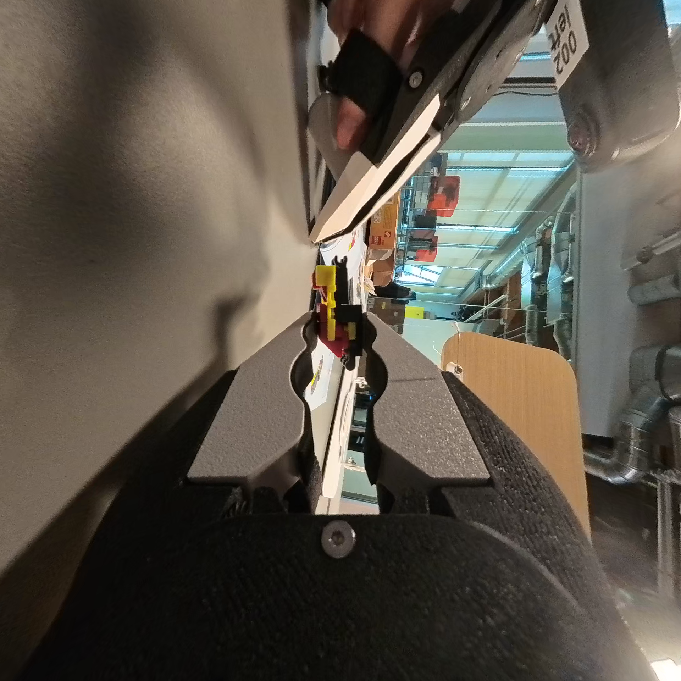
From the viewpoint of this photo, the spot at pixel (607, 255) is 103 in away.
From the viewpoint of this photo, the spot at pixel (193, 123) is 3 in away.
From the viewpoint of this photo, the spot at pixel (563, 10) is 5 in away.
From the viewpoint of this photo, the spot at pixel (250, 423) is 3 in away.
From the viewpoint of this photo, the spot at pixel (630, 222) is 103 in away.
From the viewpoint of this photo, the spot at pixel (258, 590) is 2 in away.
